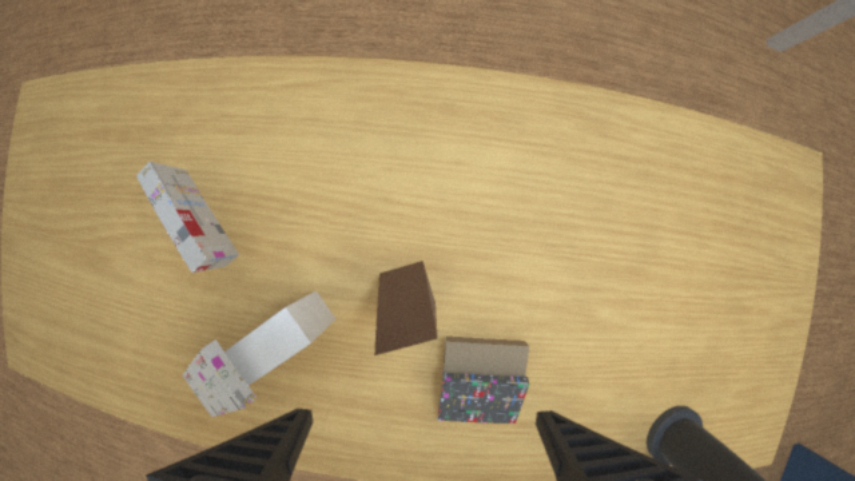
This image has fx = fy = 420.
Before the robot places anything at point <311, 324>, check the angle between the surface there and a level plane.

about 90°

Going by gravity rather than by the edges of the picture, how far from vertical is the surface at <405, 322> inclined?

about 18°

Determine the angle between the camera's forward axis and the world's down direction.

about 2°

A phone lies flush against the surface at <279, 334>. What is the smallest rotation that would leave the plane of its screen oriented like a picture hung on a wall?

about 90°

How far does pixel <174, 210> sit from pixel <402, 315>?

about 277 millimetres

